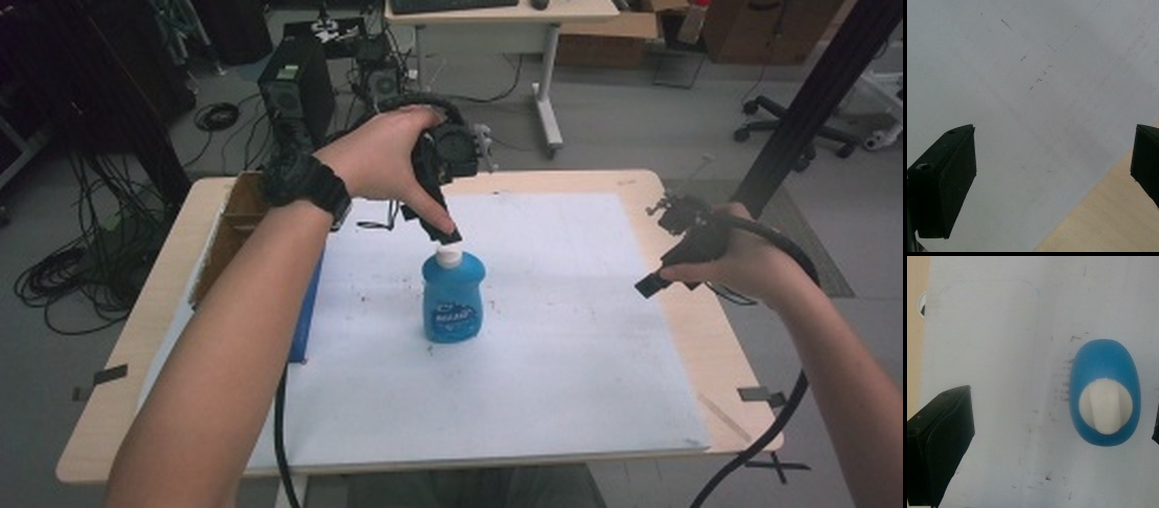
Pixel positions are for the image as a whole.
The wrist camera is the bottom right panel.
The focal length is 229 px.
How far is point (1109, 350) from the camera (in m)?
0.172
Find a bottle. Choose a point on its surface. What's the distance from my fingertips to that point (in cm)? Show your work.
Where the fingertips would meet: pixel (1059, 397), depth: about 11.4 cm
Bottle: pixel (1103, 364), depth: about 16.1 cm
Forward = object depth - fingertip depth = 16.1 - 11.4 = 4.7 cm
Right of the fingertips: about 3.5 cm
Down from the fingertips: about -2.0 cm
Distance = sqrt(forward^2 + right^2 + down^2) = sqrt(4.7^2 + 3.5^2 + (-2.0)^2) = 6.2 cm
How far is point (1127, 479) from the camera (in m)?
0.318
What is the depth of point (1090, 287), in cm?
32.8
